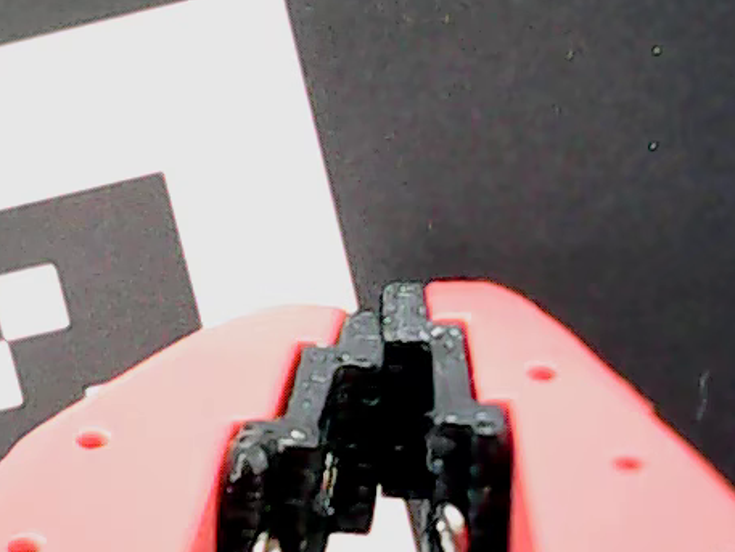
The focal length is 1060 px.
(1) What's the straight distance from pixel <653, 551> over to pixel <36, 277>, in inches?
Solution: 3.6 in
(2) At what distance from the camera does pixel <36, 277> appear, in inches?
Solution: 5.3 in
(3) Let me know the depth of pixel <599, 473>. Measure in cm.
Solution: 7.9 cm
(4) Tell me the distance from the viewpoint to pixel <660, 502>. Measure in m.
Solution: 0.075 m
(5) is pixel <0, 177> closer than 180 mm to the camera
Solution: Yes
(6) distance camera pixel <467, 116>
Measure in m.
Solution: 0.129 m
